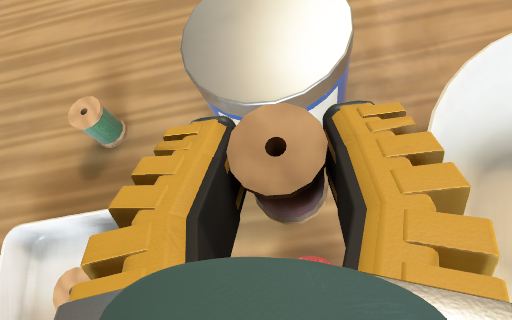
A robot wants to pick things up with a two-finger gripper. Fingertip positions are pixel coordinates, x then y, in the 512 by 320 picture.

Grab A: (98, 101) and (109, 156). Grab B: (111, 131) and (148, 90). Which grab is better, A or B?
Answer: A

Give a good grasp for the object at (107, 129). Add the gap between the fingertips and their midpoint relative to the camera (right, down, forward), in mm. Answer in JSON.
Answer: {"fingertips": [[86, 148], [123, 106]], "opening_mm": 53, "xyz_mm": [-146, -31, 320]}

